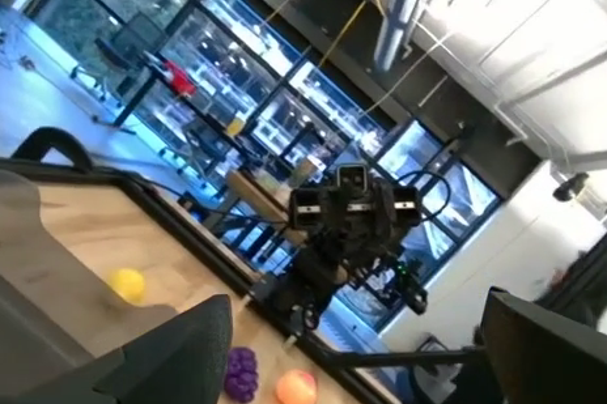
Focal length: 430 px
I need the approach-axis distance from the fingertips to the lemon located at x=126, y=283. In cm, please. 30 cm
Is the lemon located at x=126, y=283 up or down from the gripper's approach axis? down
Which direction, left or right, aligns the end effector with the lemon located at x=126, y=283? left
